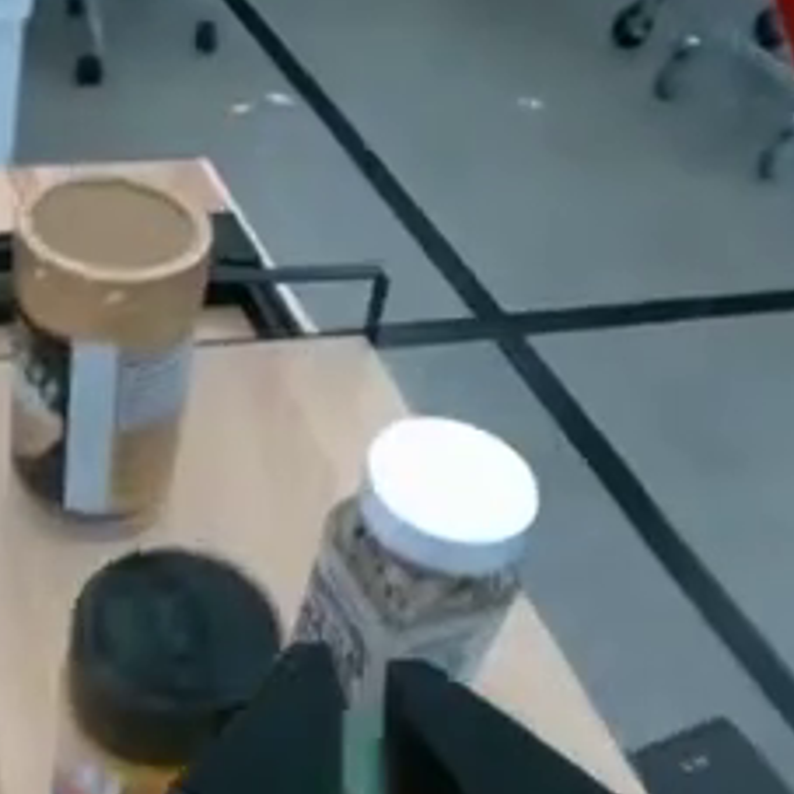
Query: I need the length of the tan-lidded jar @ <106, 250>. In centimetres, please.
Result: 11 cm
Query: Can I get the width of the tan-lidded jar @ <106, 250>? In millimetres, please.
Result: 53 mm
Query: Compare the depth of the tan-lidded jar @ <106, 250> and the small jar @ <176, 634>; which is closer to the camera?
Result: The small jar
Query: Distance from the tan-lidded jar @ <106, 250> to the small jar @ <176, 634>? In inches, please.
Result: 6 in
